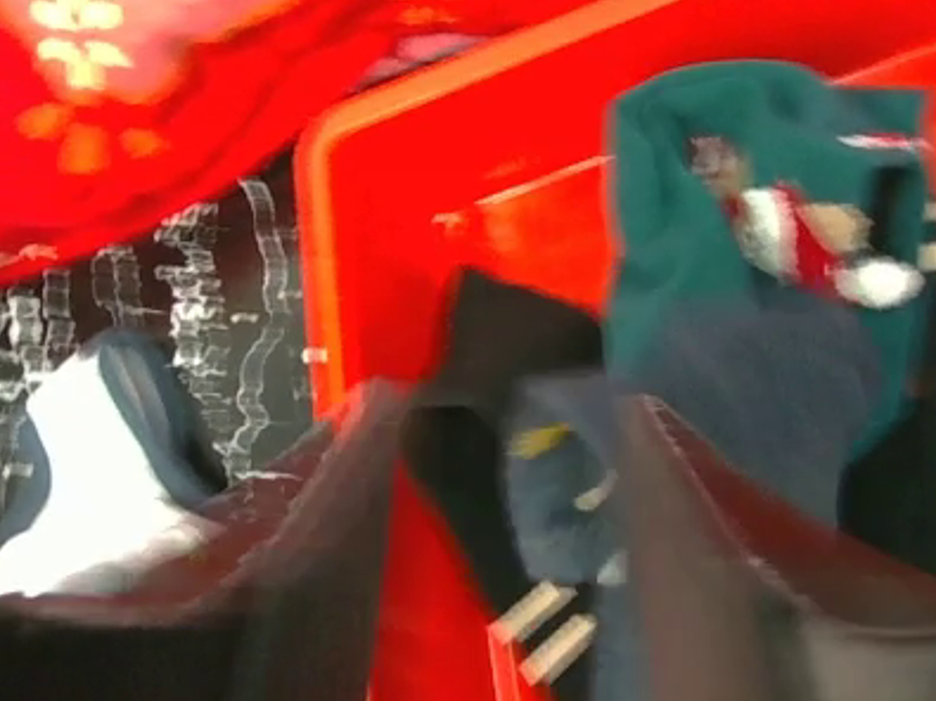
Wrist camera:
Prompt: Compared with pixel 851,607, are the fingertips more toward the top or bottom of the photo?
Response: The fingertips are closer to the top edge than pixel 851,607.

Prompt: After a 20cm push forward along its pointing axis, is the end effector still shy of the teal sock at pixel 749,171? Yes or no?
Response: no

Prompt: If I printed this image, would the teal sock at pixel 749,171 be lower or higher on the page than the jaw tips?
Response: The teal sock at pixel 749,171 is higher in the image.

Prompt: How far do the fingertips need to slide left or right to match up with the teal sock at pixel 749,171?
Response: 74mm right to line up with the teal sock at pixel 749,171.

